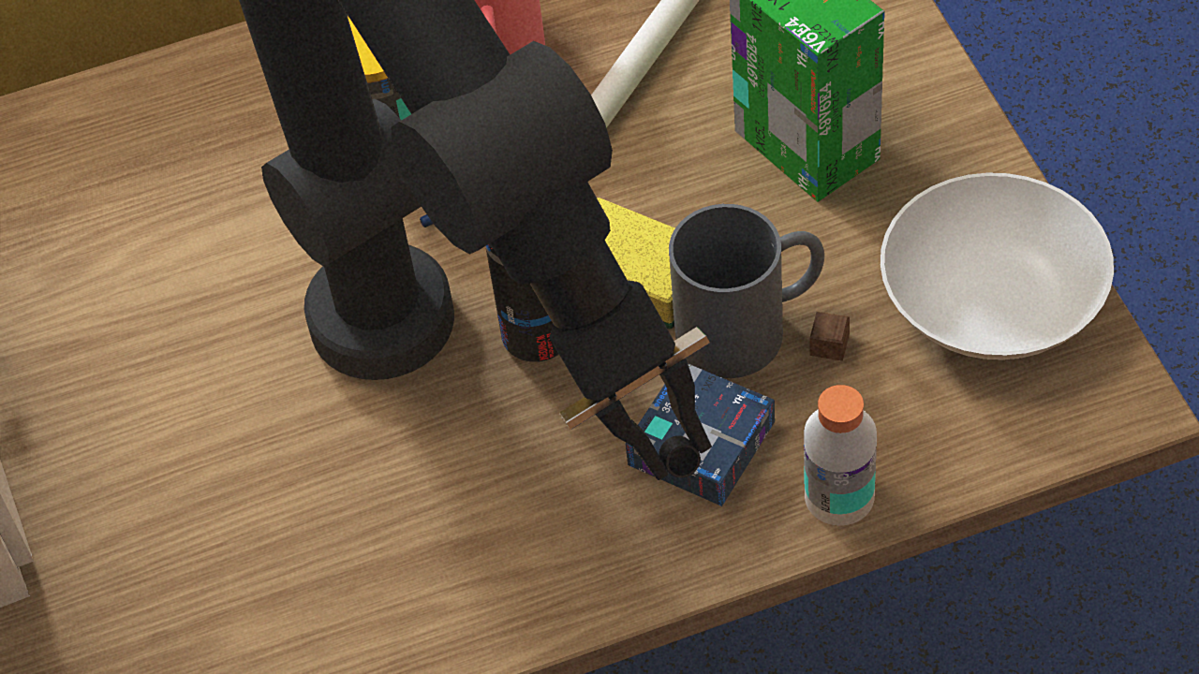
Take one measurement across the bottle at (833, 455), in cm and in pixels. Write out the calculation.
Real size ≈ 4.8 cm
Edge pixels: (804, 455), (875, 455)
Size in pixels = 875 − 804 = 71 px
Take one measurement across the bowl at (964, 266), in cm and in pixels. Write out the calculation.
Real size ≈ 16.6 cm
Edge pixels: (880, 266), (1113, 266)
Size in pixels = 1113 − 880 = 233 px
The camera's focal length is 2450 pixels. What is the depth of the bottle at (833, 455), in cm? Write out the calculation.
Depth = focal length × real size / size in pixels = 2450 × 4.8 / 71 = 165.6 cm
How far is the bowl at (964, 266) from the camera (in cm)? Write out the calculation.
Depth = focal length × real size / size in pixels = 2450 × 16.6 / 233 = 174.5 cm
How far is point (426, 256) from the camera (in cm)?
182.5
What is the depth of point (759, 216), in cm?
173.5
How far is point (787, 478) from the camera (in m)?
1.727
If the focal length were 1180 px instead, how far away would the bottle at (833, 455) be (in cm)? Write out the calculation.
Depth = focal length × real size / size in pixels = 1180 × 4.8 / 71 = 79.8 cm
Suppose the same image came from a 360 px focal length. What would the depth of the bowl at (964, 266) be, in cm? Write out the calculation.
Depth = focal length × real size / size in pixels = 360 × 16.6 / 233 = 25.6 cm
